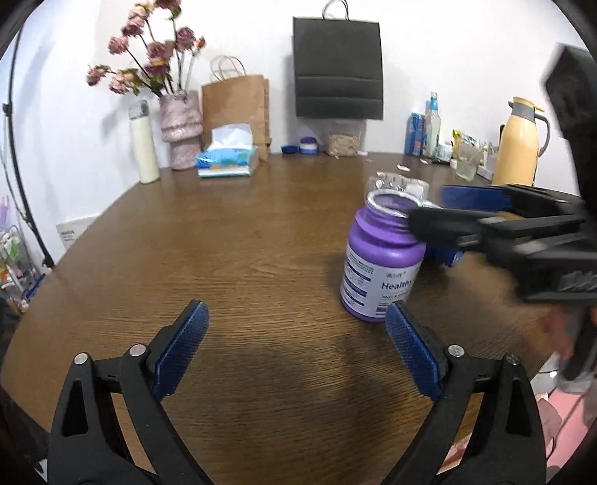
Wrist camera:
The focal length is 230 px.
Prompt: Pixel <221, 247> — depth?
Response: 27.7 cm.

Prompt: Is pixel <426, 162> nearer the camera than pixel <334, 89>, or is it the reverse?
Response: Pixel <334, 89>.

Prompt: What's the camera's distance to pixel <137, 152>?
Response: 48.2 cm.

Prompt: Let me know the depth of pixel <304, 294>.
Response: 21.3 cm.

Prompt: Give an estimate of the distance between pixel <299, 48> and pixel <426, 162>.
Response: 53.6 cm.

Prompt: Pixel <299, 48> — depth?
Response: 45.7 cm.

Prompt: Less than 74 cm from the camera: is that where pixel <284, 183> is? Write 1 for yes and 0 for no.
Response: 1

